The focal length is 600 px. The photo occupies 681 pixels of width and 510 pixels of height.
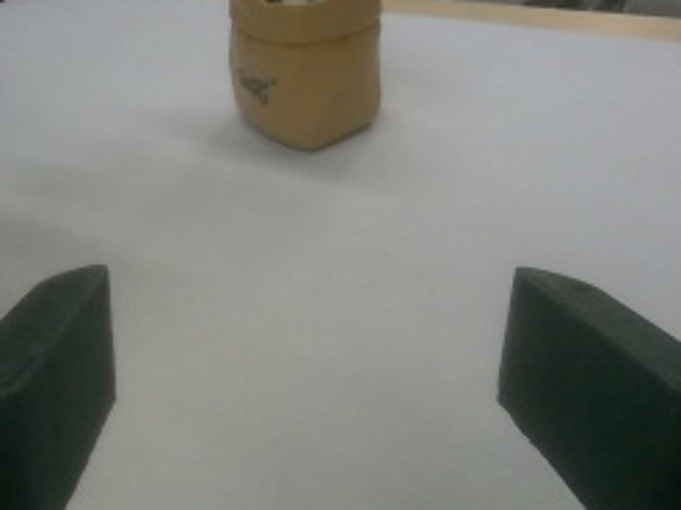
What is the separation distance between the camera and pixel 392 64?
0.396 meters

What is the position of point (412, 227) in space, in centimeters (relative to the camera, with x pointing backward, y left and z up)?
(-26.9, -3.0, 1.2)

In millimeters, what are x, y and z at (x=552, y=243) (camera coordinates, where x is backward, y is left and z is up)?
(-258, -85, 4)

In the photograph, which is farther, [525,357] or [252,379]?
[252,379]

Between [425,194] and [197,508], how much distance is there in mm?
175

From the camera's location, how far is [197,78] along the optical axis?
1.296 ft

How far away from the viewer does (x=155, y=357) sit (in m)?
0.215

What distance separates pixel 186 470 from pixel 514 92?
11.06 inches

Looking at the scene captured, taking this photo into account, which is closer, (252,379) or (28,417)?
(28,417)

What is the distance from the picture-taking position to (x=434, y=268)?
24.8 cm

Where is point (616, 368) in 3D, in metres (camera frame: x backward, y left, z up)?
(-0.080, -0.034, -0.014)

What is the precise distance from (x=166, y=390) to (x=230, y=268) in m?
0.064

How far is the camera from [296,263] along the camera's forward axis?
0.253 m

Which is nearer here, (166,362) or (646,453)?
(646,453)

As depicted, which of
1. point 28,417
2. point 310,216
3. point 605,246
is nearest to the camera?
point 28,417

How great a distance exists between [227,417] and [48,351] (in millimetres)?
134

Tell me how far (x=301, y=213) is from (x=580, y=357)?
20.3cm

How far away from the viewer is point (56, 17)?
1.648ft

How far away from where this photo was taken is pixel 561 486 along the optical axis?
0.179 m

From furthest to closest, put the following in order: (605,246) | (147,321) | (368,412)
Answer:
(605,246), (147,321), (368,412)

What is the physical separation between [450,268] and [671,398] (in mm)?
177

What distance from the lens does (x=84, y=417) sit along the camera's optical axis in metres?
0.080

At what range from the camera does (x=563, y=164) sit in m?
0.303
